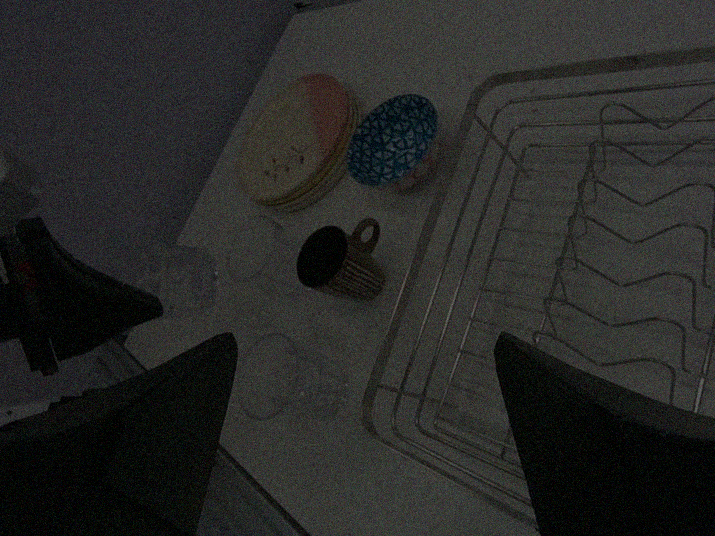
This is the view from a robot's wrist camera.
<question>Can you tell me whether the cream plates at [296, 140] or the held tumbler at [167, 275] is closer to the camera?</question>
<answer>The held tumbler</answer>
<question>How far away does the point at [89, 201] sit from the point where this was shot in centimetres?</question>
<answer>72.8cm</answer>
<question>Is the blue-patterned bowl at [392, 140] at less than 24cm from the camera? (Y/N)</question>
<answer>N</answer>
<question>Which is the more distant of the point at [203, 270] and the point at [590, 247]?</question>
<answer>The point at [203, 270]</answer>
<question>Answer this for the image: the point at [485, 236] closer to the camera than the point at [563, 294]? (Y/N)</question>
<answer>N</answer>
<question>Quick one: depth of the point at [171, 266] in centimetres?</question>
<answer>40.3cm</answer>
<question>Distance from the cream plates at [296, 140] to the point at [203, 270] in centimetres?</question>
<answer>26.1cm</answer>
